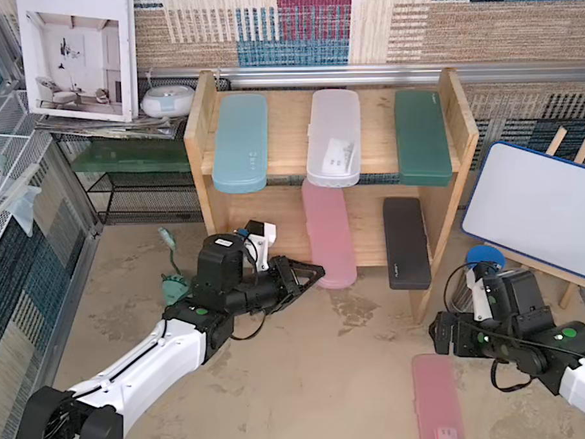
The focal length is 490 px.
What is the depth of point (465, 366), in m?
0.967
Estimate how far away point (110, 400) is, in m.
0.477
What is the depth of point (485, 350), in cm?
70.6
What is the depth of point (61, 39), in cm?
79.6
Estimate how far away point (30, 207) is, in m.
0.808
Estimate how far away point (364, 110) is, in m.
0.781
